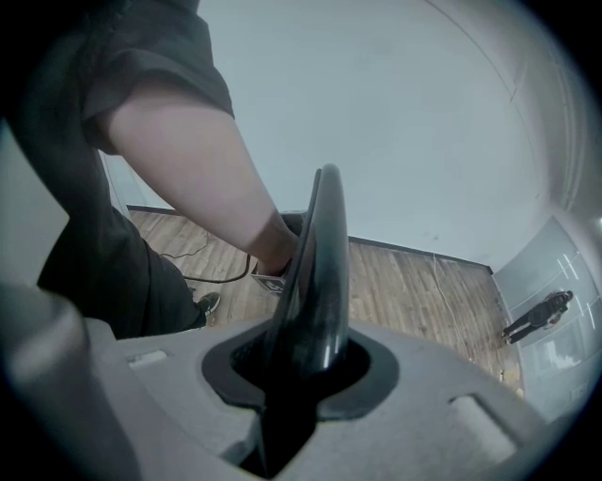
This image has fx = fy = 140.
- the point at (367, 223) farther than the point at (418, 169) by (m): 0.42
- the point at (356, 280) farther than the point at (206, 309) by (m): 0.46
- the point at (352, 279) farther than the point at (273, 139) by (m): 0.38
